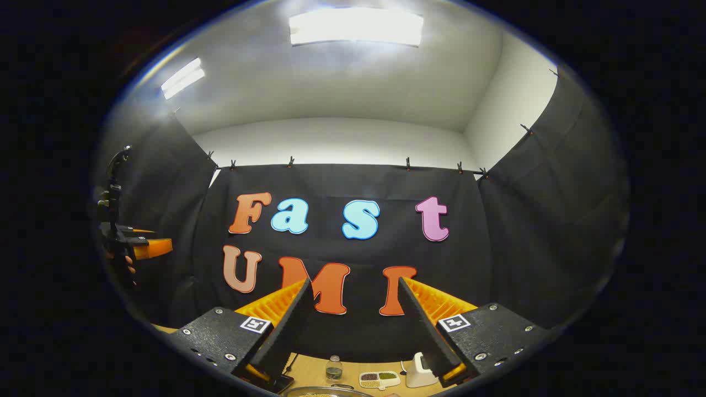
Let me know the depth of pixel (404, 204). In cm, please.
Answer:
93.6 cm or so.
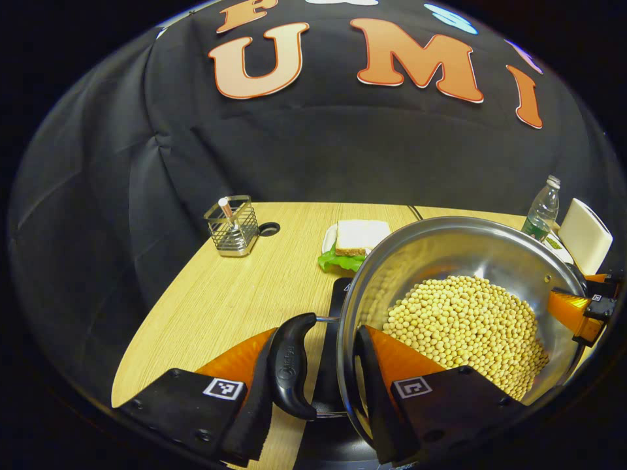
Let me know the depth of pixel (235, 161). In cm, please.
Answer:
58.3 cm or so.
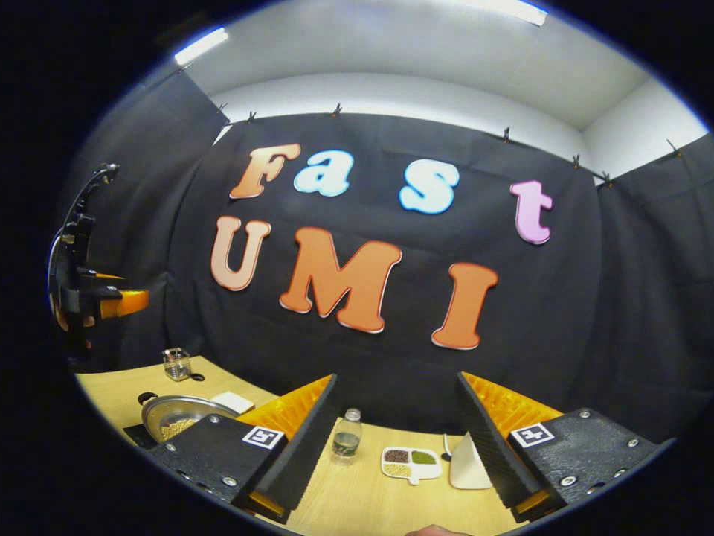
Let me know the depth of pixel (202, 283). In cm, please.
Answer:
87.0 cm or so.
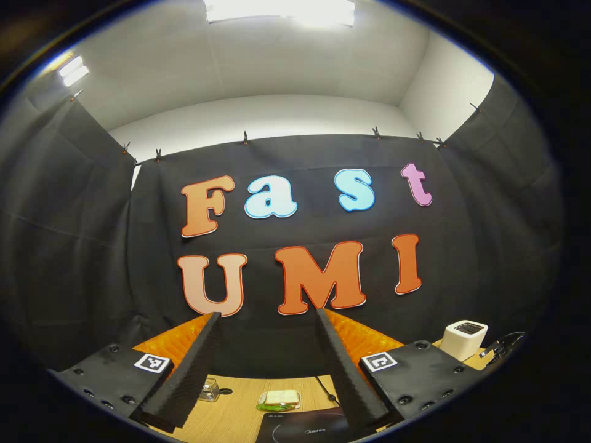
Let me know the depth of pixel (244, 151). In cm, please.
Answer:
101.0 cm or so.
